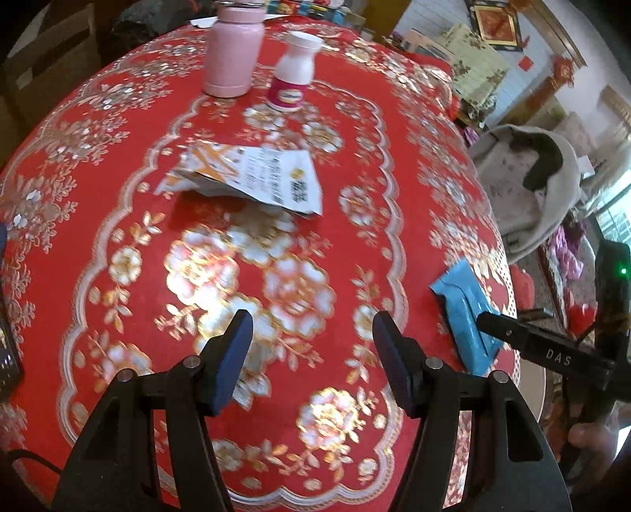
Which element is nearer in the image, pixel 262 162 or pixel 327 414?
pixel 327 414

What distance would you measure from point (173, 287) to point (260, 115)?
22.5 cm

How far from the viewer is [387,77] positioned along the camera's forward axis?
0.499m

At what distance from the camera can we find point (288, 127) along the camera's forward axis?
0.260 meters

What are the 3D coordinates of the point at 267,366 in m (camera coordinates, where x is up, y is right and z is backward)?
(-0.074, -0.030, -0.152)

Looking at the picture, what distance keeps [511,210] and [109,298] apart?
99.9 centimetres

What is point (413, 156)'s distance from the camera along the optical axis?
332 mm

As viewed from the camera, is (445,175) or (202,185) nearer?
(202,185)

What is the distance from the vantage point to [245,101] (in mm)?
262

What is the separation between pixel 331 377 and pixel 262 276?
91 millimetres

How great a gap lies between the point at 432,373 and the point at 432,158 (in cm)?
39.3

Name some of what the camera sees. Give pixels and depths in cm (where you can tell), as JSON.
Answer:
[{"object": "magenta label", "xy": [287, 94], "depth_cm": 24.6}, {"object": "torn white-and-orange packet", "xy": [252, 177]}, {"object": "pink flask", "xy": [233, 47]}]

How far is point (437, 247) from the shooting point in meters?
0.259

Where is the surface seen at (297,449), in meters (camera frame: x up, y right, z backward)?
(-0.134, -0.010, -0.131)

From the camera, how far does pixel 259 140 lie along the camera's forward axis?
0.775 ft

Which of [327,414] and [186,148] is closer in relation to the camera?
[327,414]

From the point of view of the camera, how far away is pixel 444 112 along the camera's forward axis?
0.532 meters

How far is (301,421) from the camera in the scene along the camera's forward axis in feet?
0.466
